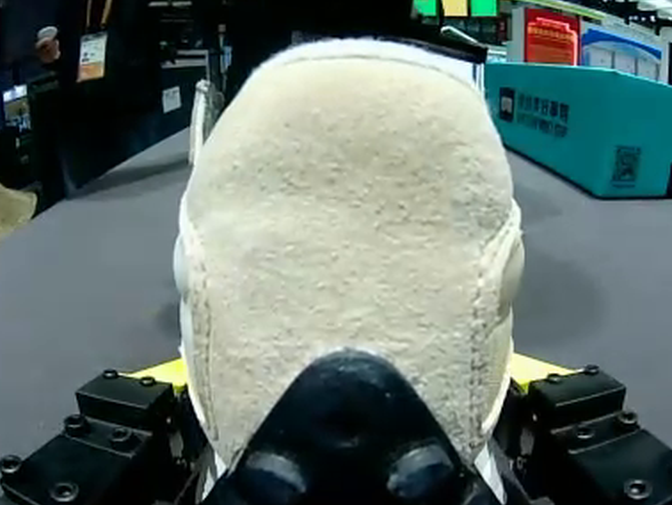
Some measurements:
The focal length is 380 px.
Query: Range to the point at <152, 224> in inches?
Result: 11.7 in
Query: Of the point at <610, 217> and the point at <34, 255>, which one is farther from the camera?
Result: The point at <610, 217>
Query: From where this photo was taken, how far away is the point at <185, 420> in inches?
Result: 3.2 in
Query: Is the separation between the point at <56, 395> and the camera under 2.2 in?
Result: Nope
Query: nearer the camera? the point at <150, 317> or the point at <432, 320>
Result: The point at <432, 320>
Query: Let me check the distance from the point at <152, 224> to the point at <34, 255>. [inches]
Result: 4.5 in
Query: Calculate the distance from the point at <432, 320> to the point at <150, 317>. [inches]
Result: 6.8 in
